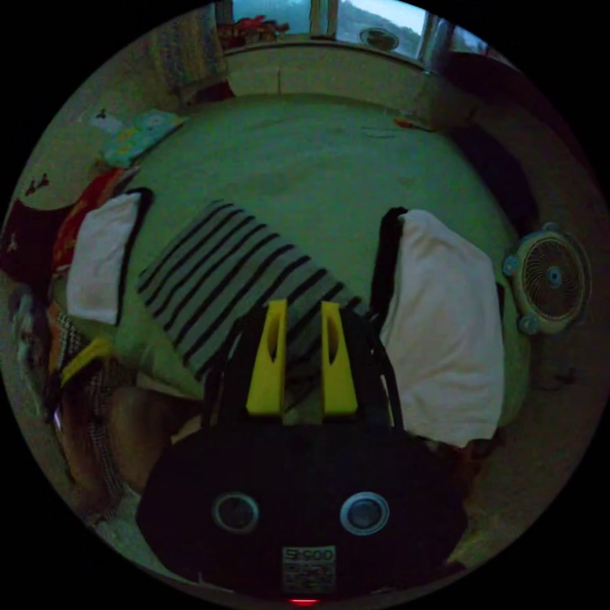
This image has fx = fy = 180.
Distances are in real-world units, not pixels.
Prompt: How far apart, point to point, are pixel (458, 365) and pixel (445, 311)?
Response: Close to 0.099 metres.

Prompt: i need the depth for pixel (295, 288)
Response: Maybe 0.295 metres.

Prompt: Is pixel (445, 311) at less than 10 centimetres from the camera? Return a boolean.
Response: false

